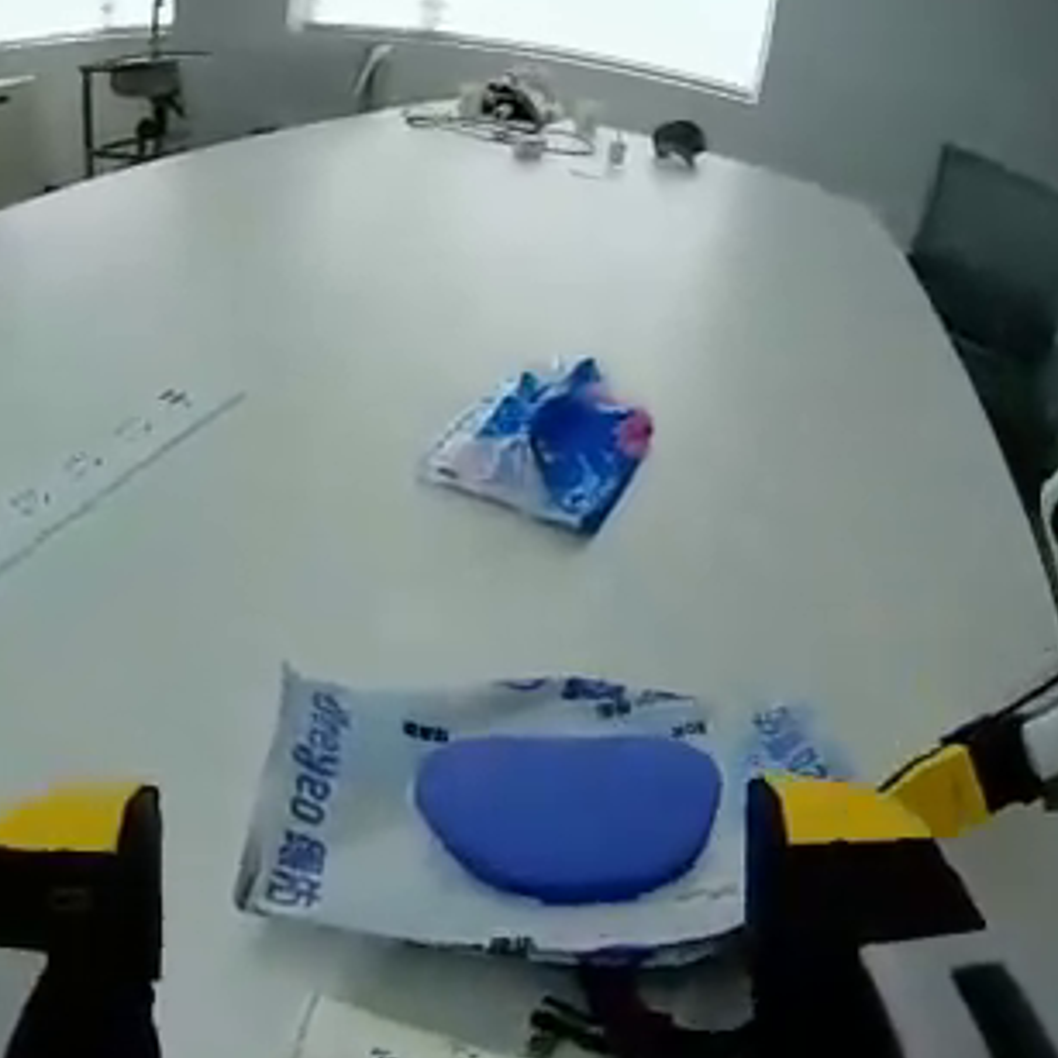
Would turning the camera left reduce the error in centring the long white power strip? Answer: yes
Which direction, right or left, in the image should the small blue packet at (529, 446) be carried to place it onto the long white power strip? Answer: left
